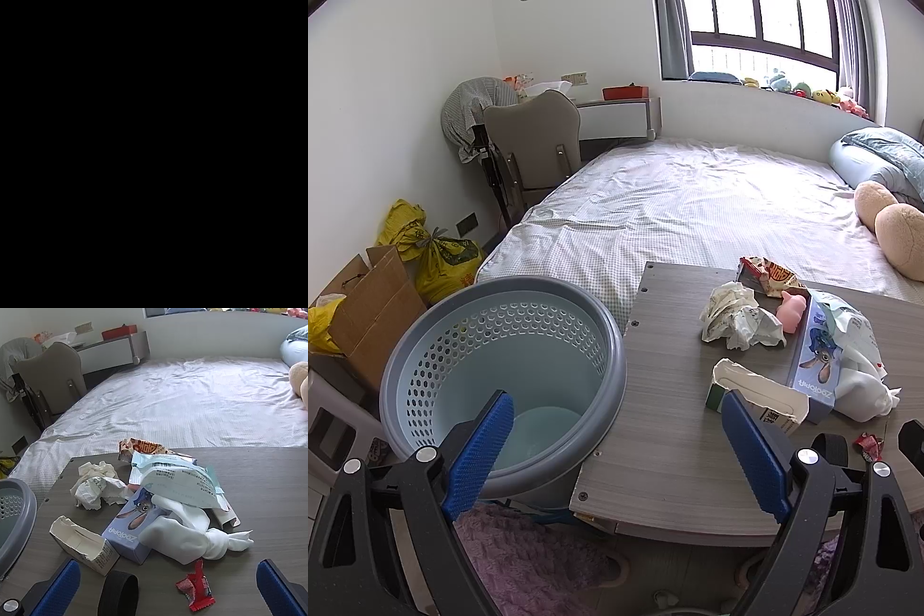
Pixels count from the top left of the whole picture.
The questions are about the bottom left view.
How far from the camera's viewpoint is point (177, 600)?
17.2cm

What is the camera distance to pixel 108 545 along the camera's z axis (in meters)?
0.20

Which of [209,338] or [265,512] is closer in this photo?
[265,512]

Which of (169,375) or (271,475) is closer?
(271,475)

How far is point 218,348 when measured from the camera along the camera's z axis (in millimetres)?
1525

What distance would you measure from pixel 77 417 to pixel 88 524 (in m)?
0.71

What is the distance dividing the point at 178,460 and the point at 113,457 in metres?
0.17

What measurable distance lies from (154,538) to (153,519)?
26 millimetres

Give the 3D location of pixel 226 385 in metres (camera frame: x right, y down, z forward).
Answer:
(0.310, -0.351, 0.905)

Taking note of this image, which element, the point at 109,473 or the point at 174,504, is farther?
the point at 109,473

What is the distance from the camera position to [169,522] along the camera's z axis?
189 millimetres

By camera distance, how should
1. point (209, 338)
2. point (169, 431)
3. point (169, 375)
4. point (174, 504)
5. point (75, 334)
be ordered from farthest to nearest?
point (209, 338) > point (75, 334) > point (169, 375) > point (169, 431) > point (174, 504)

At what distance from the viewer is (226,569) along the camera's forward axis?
0.19 meters

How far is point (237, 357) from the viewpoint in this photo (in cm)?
145.7

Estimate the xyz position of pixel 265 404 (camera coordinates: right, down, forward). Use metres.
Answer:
(0.393, -0.222, 0.705)

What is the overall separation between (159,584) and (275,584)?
5.48 inches

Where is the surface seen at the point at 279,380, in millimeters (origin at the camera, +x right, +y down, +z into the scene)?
(618, -441, 934)

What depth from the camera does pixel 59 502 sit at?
322mm

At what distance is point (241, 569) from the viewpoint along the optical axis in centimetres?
18.2

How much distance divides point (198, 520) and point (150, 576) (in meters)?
0.07

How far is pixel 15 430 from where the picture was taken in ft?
5.00

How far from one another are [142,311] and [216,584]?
1.87 meters

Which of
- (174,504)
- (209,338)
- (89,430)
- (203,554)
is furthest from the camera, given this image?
(209,338)
